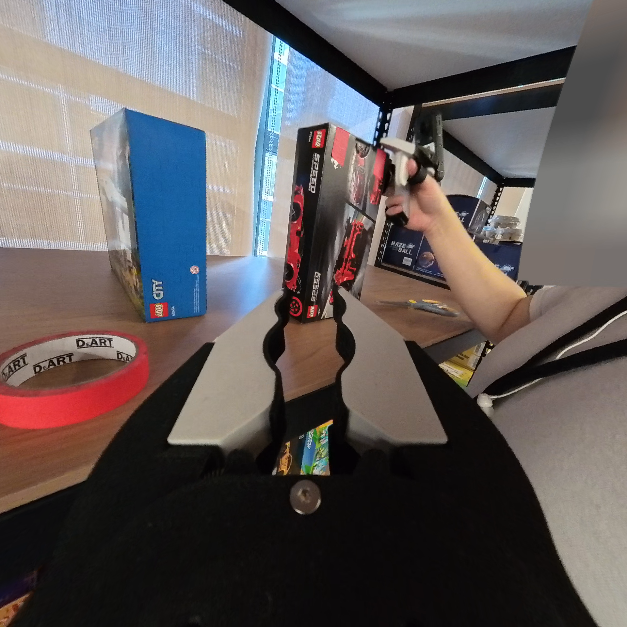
Seen from the camera, the spot at (44, 428) lies at a depth of 171 mm.
Seen from the camera, the spot at (272, 238) lies at a depth of 863 mm.
The camera sees the spot at (15, 236) at a depth of 504 mm.
In this image, the depth of the spot at (381, 91) is roughly 898 mm.
The real-world distance between the spot at (381, 91) and the spot at (44, 428) is approximately 1179 mm.
Of the spot at (446, 246) and the spot at (574, 514), the one farther from the camera is the spot at (446, 246).
The spot at (612, 474) is at a depth of 143 mm.
